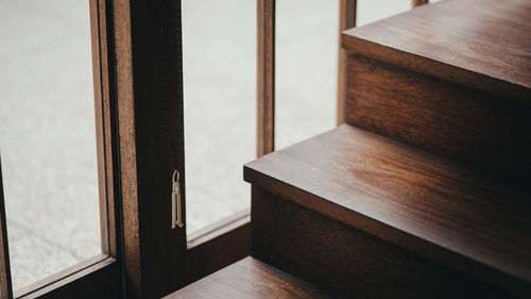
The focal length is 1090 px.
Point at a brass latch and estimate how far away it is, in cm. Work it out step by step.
Location: (176, 202)
Endpoints: (175, 170), (176, 227)
Apparent size = sqrt((176 - 175)^2 + (227 - 170)^2) = 57 px
Real size ≈ 9.5 cm
Distance = focal length * real size / apparent size = 1090 * 9.5 / 57 = 181.7 cm
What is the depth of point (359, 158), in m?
1.759
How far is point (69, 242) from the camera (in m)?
1.806
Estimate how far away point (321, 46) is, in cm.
213.7
